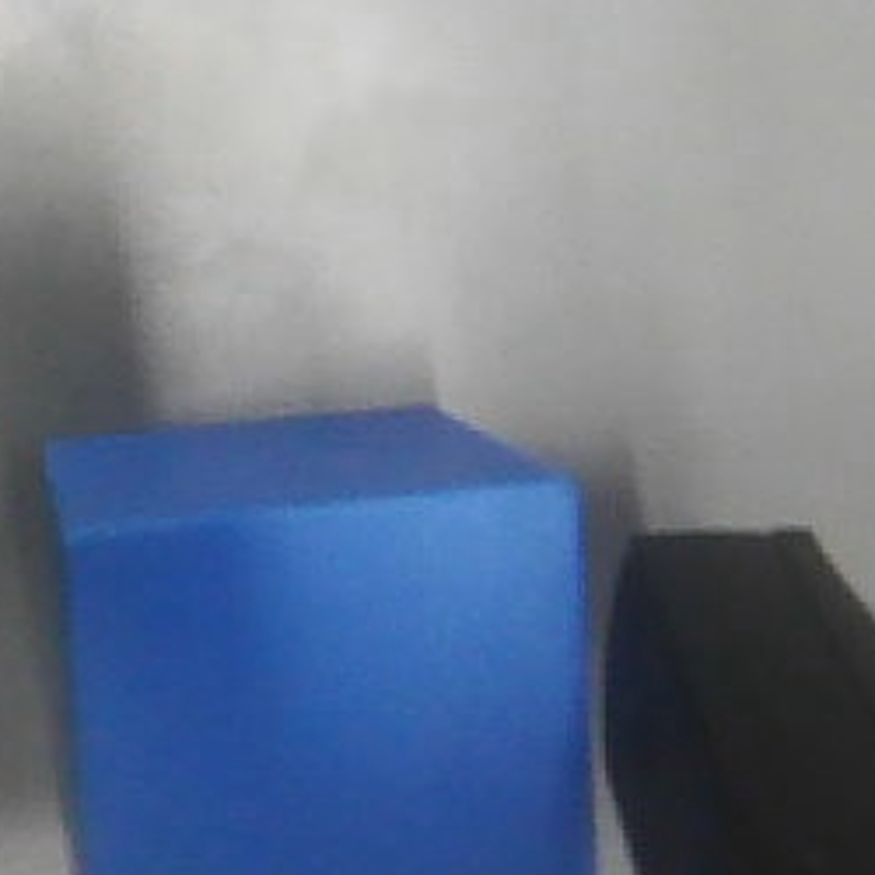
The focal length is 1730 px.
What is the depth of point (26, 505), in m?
0.14
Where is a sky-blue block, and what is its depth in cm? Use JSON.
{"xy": [327, 610], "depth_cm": 11.4}
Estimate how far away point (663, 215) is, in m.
0.16
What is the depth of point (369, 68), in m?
0.15
